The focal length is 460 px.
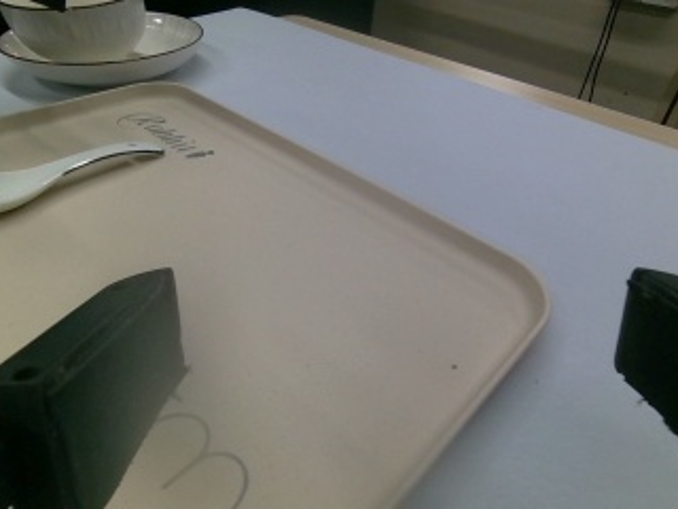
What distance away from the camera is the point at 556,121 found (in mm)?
389

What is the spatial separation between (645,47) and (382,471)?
143.7 cm

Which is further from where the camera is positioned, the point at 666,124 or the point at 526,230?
the point at 666,124

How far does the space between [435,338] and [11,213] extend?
250 millimetres

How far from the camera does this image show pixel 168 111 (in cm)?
38.0

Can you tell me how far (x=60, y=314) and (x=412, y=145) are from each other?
0.253m

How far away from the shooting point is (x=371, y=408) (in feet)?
0.587

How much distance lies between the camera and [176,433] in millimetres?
171

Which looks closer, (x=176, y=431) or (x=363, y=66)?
(x=176, y=431)

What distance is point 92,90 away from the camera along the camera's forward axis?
413mm

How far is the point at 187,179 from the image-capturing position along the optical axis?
0.993 ft

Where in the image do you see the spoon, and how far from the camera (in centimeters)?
(5, 185), 27.4 centimeters

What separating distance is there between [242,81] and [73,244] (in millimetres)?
254

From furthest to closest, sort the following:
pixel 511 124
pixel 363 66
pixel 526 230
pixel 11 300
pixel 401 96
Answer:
pixel 363 66 > pixel 401 96 > pixel 511 124 > pixel 526 230 > pixel 11 300

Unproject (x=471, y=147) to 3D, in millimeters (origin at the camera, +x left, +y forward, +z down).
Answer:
(-102, 350, -82)

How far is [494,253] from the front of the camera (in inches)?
9.35

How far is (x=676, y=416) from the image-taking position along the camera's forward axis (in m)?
0.073

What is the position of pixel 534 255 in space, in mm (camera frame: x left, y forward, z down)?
(-110, 253, 1)
